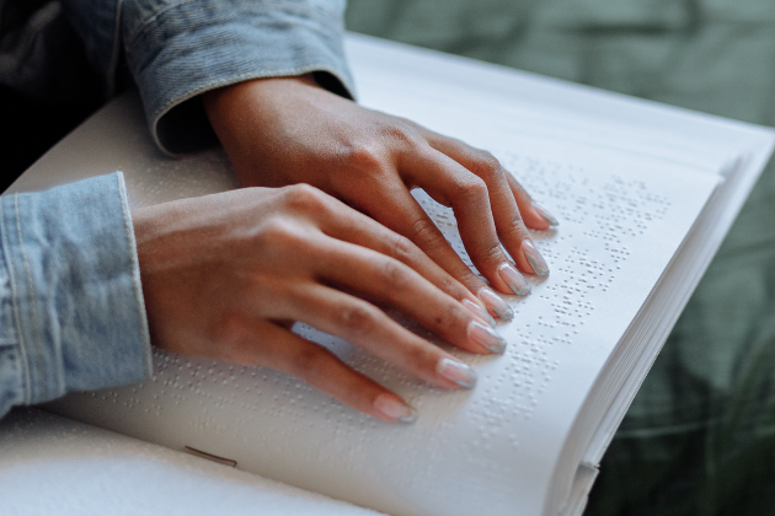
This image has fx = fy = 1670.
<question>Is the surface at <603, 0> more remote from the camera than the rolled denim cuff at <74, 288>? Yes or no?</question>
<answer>yes</answer>
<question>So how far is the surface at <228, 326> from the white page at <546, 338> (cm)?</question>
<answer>I'd say 14.1 centimeters.</answer>
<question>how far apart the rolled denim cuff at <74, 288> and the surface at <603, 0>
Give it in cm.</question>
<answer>47.7 centimeters or so.</answer>
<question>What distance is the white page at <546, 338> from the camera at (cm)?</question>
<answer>About 74.8 centimeters.</answer>
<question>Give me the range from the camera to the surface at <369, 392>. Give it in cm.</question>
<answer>Approximately 72.3 centimeters.</answer>
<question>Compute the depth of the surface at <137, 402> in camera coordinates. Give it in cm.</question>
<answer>It's about 75.1 centimeters away.</answer>
